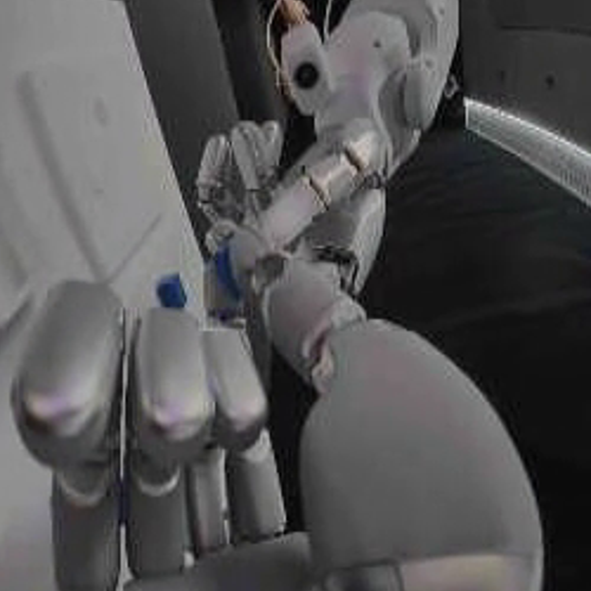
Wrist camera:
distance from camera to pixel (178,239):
0.289 metres
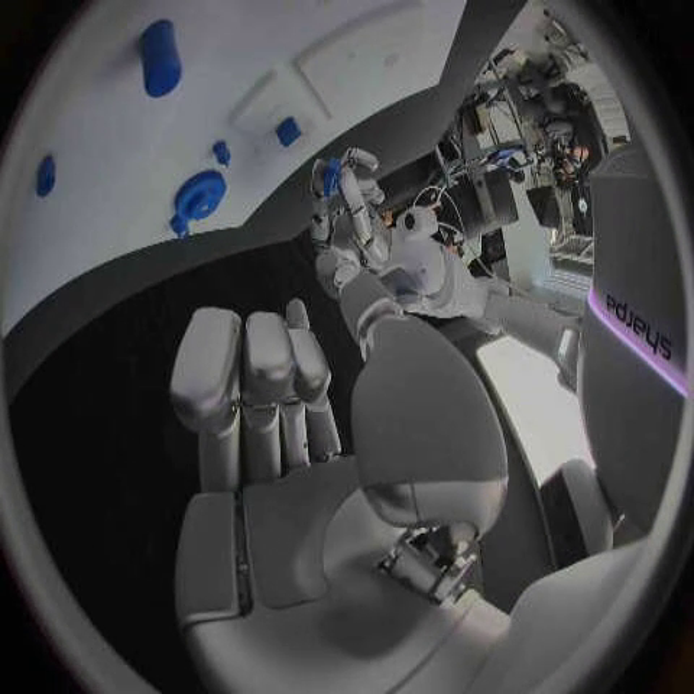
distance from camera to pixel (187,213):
0.155 metres
